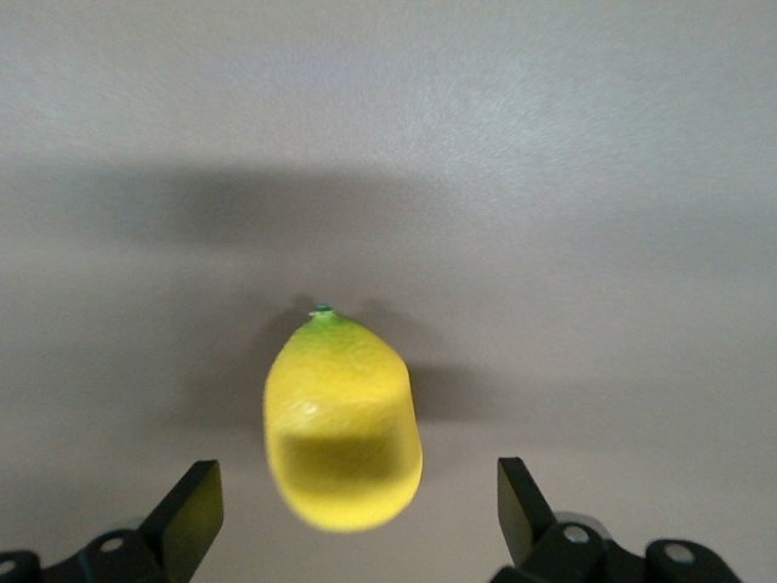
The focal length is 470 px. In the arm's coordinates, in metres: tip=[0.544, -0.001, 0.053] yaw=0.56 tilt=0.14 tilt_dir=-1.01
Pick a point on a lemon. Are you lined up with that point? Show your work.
Lemon: at (345, 422)
Where the gripper would land: (360, 464)
Offset right in the picture ≈ -0.004 m
Offset up in the picture ≈ 0.018 m
Picture right, in the arm's axes = (cos(yaw), sin(yaw)) = (cos(0.56), sin(0.56)) = (0.847, 0.531)
Picture up, in the arm's axes = (-sin(yaw), cos(yaw)) = (-0.531, 0.847)
Move = offset right × picture right + offset up × picture up = -0.004 × (0.847, 0.531) + 0.018 × (-0.531, 0.847) = (-0.013, 0.013) m
New position = tip + move = (0.544, -0.001) + (-0.013, 0.013) = (0.531, 0.012) m
Distance to move = √((-0.013)² + 0.013²) = 0.018 m
Lined up (within 0.02 m)? 0.018 < 0.02, so yes
